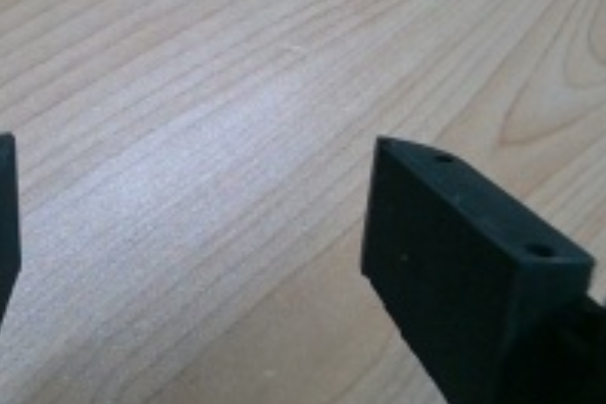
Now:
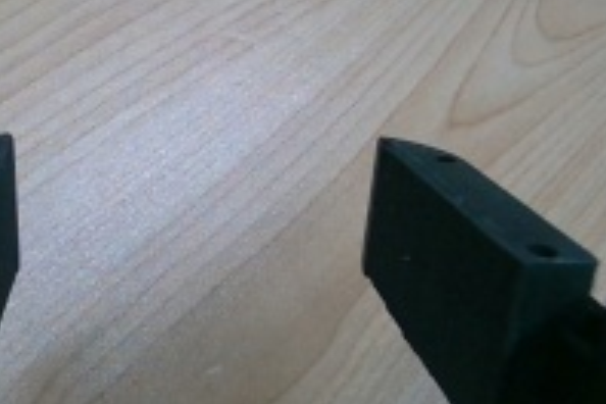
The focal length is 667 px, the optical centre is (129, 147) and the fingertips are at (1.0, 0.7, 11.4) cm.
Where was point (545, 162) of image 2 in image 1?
[597, 184]
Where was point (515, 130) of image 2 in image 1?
[567, 150]
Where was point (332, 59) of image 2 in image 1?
[384, 73]
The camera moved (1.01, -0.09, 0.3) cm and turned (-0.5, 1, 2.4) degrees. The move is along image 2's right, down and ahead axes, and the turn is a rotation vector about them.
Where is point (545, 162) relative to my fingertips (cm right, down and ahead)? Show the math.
Same point in image 1: (597, 184)
Lens distortion: small
Corrected for the turn = (597, 184) rotated by (0.5, -1, -2.4) degrees = (581, 159)
Parallax in x = 581 - 545 = 36 px
Pixels from centre = 581 - 129 = 452 px
Depth = (focal length × move right - pixels from centre × move ahead) / parallax = (667 × 1.01 - 452 × 0.3) / 36 = (673.67 - 135.6) / 36 = 538.07 / 36 = 14.9 cm
Right of the camera = (x - centre x) × depth / focal length = (545 - 129) × 14.9 / 667 = 9.3 cm
Down from the camera = (y - centre y) × depth / focal length = (162 - 147) × 14.9 / 667 = 0.3 cm
From the fingertips = (right, down, depth) - fingertips = (9.3, 0.3, 14.9) - (1.0, 0.7, 11.4) = (8.3, -0.4, 3.5) cm
Between the fingers? no
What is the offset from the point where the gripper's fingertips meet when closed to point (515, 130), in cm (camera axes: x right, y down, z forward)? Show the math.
Same point in image 1: (567, 150)
Lens distortion: small
Corrected for the turn = (567, 150) rotated by (0.5, -1, -2.4) degrees = (550, 126)
Parallax in x = 550 - 515 = 35 px
Pixels from centre = 550 - 129 = 421 px
Depth = (focal length × move right - pixels from centre × move ahead) / parallax = (667 × 1.01 - 421 × 0.3) / 35 = (673.67 - 126.3) / 35 = 547.37 / 35 = 15.6 cm
Right of the camera = (x - centre x) × depth / focal length = (515 - 129) × 15.6 / 667 = 9.0 cm
Down from the camera = (y - centre y) × depth / focal length = (130 - 147) × 15.6 / 667 = -0.4 cm
From the fingertips = (right, down, depth) - fingertips = (9.0, -0.4, 15.6) - (1.0, 0.7, 11.4) = (8.0, -1.1, 4.2) cm
Between the fingers? no
